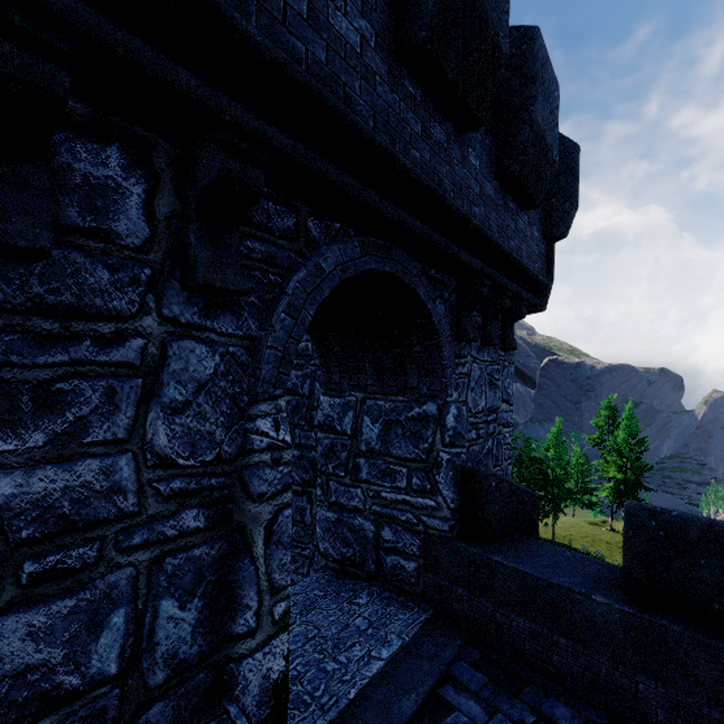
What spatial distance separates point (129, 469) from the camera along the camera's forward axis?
228cm

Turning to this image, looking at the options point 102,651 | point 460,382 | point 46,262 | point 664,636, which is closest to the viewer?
point 46,262

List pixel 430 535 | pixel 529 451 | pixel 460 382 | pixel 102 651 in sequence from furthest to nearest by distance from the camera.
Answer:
pixel 529 451 > pixel 460 382 > pixel 430 535 > pixel 102 651

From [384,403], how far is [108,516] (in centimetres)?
409

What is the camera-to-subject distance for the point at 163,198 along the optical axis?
245 centimetres

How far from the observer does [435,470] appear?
17.8ft

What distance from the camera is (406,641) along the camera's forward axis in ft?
15.3

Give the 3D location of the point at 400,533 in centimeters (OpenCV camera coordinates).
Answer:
(55, 240, 570)

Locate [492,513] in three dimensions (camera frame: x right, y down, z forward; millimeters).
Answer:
(1639, 1899, 5049)

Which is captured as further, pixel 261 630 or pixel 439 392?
pixel 439 392

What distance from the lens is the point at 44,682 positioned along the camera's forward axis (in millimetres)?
1954

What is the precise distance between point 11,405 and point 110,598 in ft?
3.63

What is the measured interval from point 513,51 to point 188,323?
5.61 m

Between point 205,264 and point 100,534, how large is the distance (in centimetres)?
153

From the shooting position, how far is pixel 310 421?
29.4ft

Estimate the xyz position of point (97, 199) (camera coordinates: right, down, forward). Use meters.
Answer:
(-1.32, -0.80, 2.18)

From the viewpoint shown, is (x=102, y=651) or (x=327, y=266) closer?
(x=102, y=651)

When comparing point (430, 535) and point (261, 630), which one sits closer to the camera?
point (261, 630)

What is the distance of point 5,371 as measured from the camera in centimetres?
188

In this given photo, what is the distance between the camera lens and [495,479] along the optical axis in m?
5.07

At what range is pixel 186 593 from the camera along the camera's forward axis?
8.28 ft

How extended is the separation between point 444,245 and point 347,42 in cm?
202

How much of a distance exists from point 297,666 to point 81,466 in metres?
3.54
